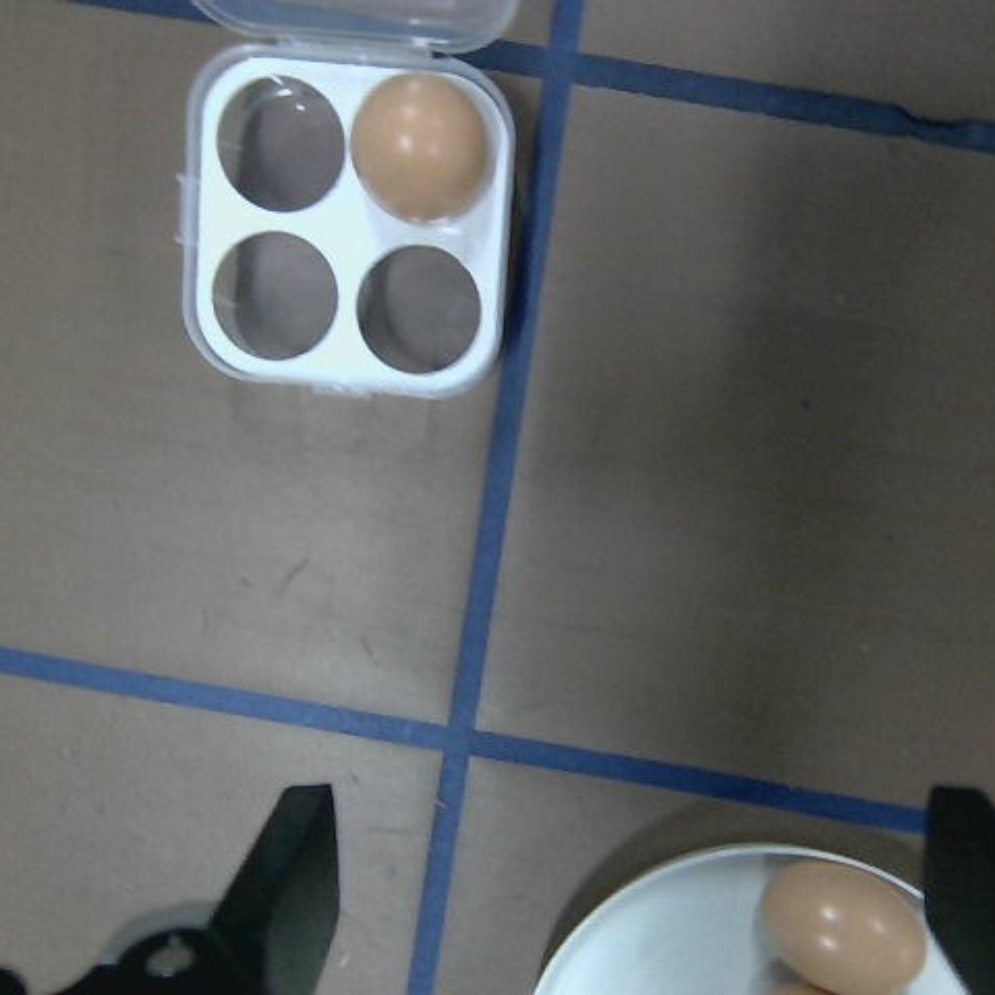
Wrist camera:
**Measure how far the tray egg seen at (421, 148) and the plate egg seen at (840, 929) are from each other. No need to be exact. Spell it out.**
Twenty-nine centimetres

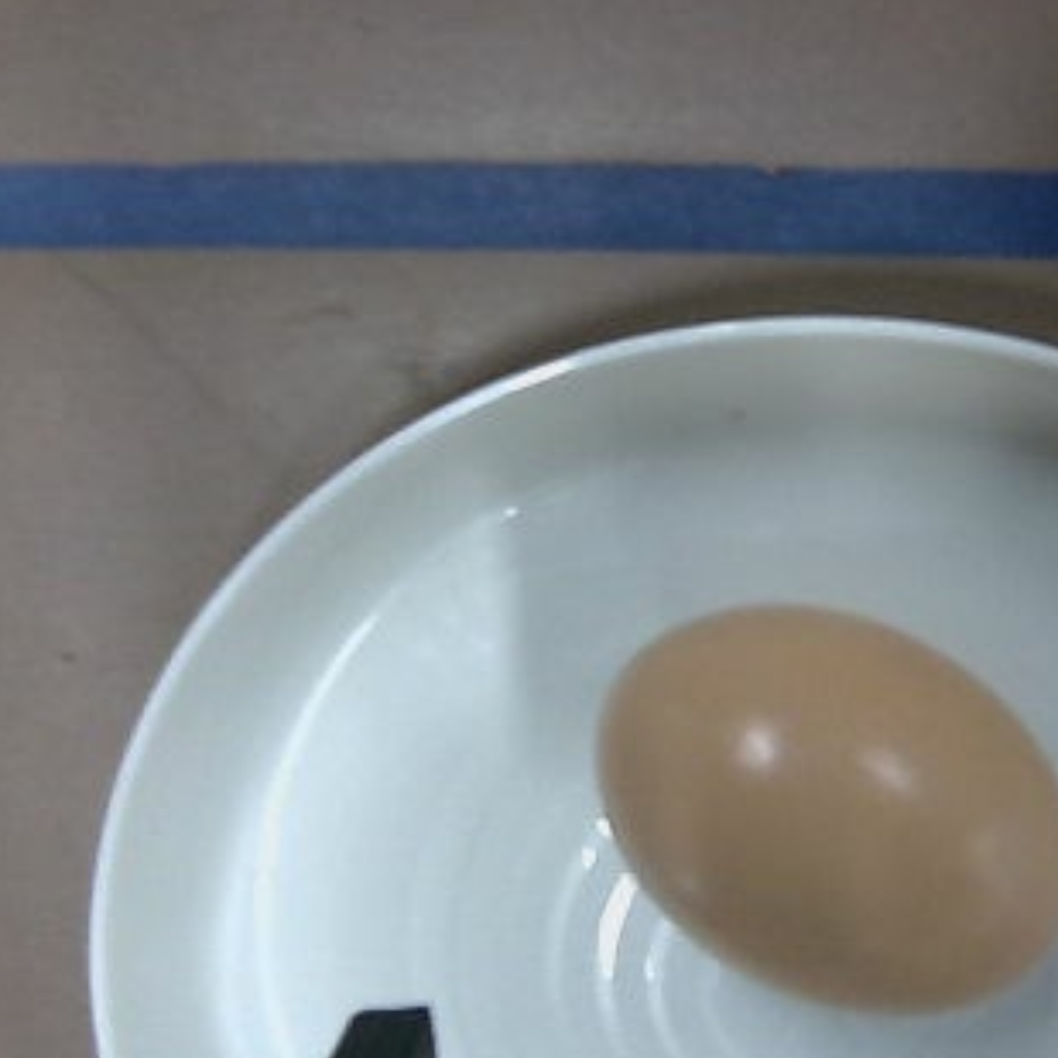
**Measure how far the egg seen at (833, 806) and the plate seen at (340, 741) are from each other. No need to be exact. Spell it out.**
Six centimetres

